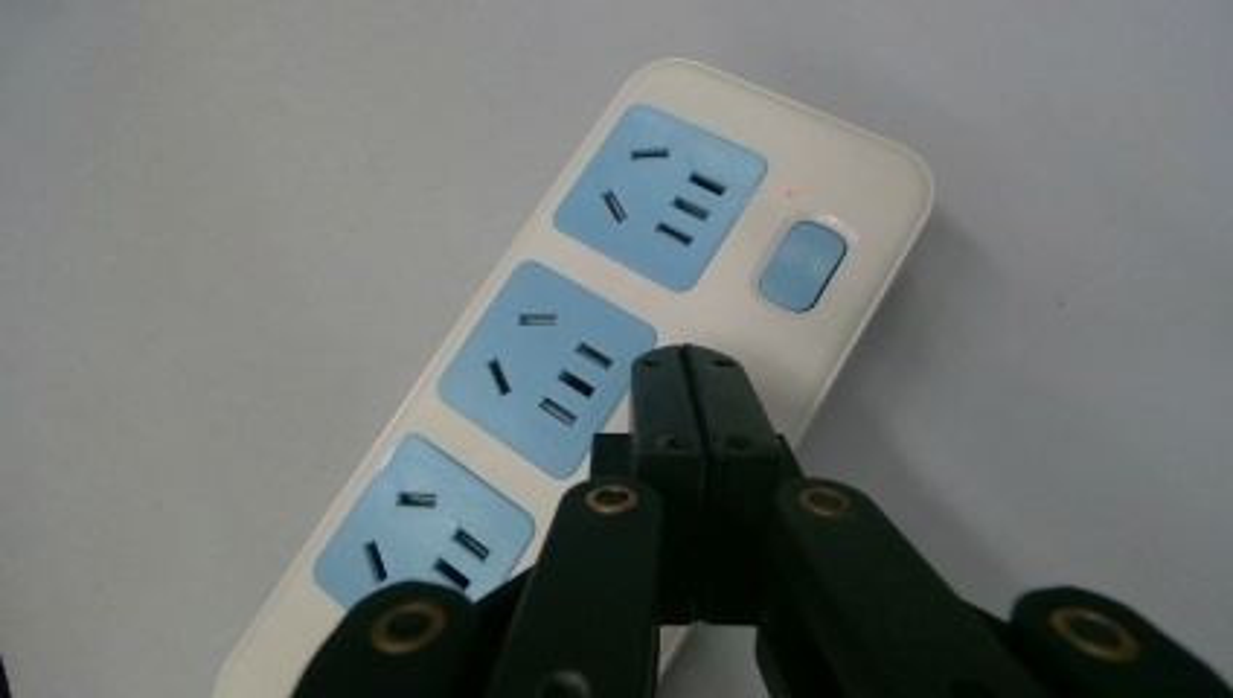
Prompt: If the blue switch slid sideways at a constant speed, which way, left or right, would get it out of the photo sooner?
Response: right

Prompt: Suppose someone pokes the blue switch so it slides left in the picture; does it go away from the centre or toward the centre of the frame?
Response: toward the centre

